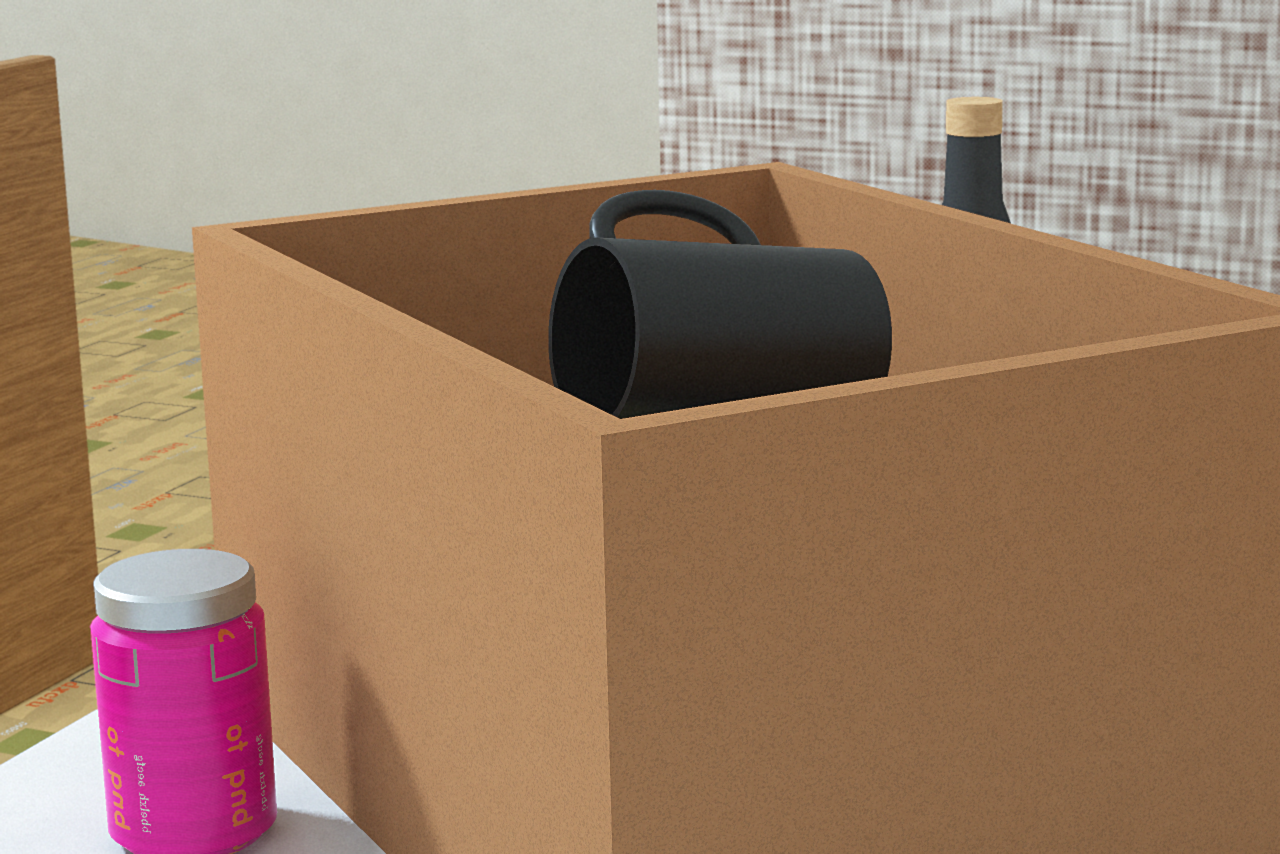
Q1. From this vantage point, how far off is the jar @ (x=183, y=703) in millimetres? Roughly is fine. Reply in plain English.
A1. The depth of the jar @ (x=183, y=703) is 969 mm.

Q2. Does the surface at (x=1016, y=363) or the surface at (x=192, y=543) sit farther from the camera? Reply in plain English.
A2. Of the surface at (x=1016, y=363) and the surface at (x=192, y=543), the camera is farther from the surface at (x=192, y=543).

Q3. i need the depth for the surface at (x=1199, y=10)
Answer in millimetres. Roughly is fine. Reply in plain English.
A3. The distance between the lens and the surface at (x=1199, y=10) is 1523 mm.

Q4. What distance separates the surface at (x=978, y=668) from the camera in millimetres? Roughly is fine. Reply in plain English.
A4. From the lens, the surface at (x=978, y=668) is about 855 mm away.

Q5. In this image, is the mug @ (x=708, y=314) over 2000 mm away from the camera? (Y/N)
A5. N

Q6. Less than 1000 mm between the lens and the surface at (x=611, y=582)? (Y/N)
A6. Y

Q7. Give me the range from the camera to the surface at (x=556, y=647). Answer in millimetres. Roughly is fine. Reply in plain English.
A7. Relative to the camera, the surface at (x=556, y=647) sits at a depth of 818 mm.

